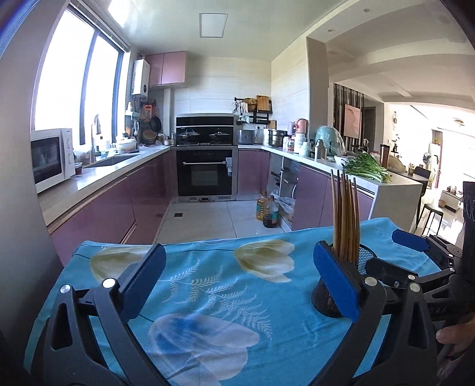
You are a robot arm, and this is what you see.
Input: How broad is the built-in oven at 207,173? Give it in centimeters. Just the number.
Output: 81
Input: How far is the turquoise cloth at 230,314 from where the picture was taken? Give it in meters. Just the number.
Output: 0.23
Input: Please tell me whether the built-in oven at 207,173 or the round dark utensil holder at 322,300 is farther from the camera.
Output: built-in oven
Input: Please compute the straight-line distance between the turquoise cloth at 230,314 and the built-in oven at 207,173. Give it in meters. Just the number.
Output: 2.30
